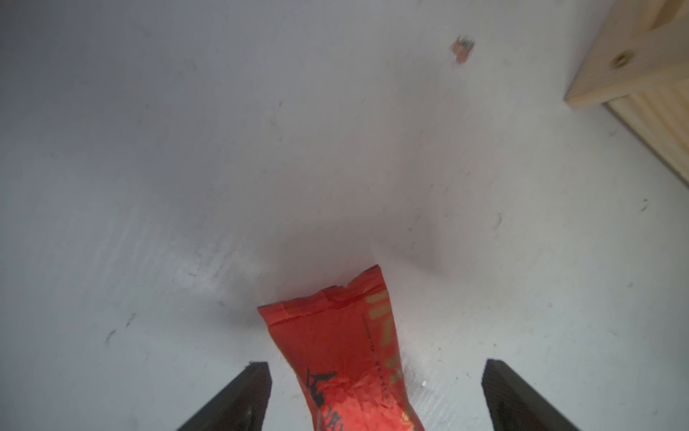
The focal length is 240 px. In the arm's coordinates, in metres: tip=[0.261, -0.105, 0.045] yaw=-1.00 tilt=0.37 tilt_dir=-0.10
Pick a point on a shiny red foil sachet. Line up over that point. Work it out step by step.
Shiny red foil sachet: at (335, 347)
Spot straight below the gripper: (358, 345)
Error right in the image ~ -0.010 m
Error up in the image ~ -0.001 m
Image right, in the arm's axes = (cos(yaw), sin(yaw)) = (cos(-1.00), sin(-1.00)) = (0.540, -0.841)
Image up, in the arm's axes = (-sin(yaw), cos(yaw)) = (0.841, 0.540)
Move = error right * image right + error up * image up = -0.010 * (0.540, -0.841) + (-0.001) * (0.841, 0.540) = (-0.006, 0.008) m
Target = tip + move = (0.261, -0.105) + (-0.006, 0.008) = (0.255, -0.097) m
Length of the move = sqrt((-0.006)**2 + 0.008**2) = 0.010 m
Lined up to begin with (within 0.02 m)? 0.010 < 0.02, so yes
